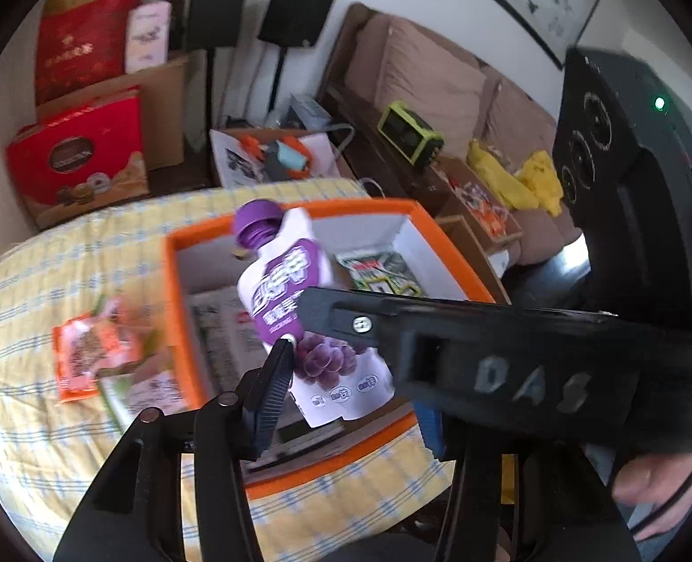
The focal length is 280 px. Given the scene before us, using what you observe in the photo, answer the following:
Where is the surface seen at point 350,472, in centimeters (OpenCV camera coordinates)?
(0.4, 15.1, 17.9)

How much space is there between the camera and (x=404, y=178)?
0.531m

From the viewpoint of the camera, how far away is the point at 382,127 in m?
0.567

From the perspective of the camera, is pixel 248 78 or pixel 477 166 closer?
pixel 248 78

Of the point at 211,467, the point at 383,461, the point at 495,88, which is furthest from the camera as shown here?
the point at 495,88

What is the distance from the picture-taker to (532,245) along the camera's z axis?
969 millimetres

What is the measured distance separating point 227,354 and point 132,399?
88 millimetres

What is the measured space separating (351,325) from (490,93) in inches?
54.75

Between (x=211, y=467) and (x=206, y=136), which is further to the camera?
(x=206, y=136)

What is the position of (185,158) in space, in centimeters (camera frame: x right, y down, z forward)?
(-41.4, -31.3, 57.3)

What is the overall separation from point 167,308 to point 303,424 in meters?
0.155

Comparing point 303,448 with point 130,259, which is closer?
point 303,448

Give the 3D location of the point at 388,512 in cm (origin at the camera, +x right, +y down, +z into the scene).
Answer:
(3.3, 18.5, 16.1)

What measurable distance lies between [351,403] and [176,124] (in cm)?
66.3

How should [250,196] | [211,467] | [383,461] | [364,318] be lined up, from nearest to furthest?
1. [211,467]
2. [364,318]
3. [383,461]
4. [250,196]

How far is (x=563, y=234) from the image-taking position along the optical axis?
1.214 metres

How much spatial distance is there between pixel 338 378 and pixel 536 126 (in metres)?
1.719

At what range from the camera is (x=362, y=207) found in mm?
262

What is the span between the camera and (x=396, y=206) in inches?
11.00

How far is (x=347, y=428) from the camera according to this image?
0.608ft

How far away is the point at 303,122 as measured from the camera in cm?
81.3

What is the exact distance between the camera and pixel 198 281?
21.2 centimetres

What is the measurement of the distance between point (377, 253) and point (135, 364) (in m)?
0.262
